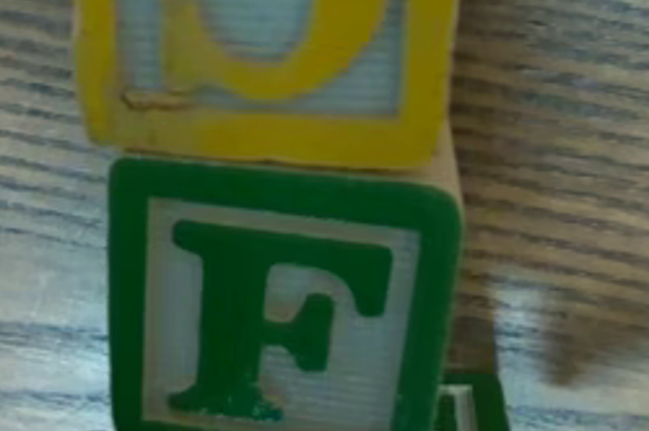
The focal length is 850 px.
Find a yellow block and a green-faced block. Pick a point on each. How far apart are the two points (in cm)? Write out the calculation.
Yellow block: at (201, 94), depth ≈ 6.7 cm
Green-faced block: at (281, 266), depth ≈ 7.1 cm
Difference in the image plane ≈ 1.5 cm
Depth difference = 7.1 - 6.7 = 0.4 cm
Distance = sqrt(difference in the image plane^2 + depth difference^2) = sqrt(1.5^2 + 0.4^2) = 1.6 cm
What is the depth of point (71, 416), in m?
0.116
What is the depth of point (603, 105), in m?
0.096
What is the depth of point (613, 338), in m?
0.106
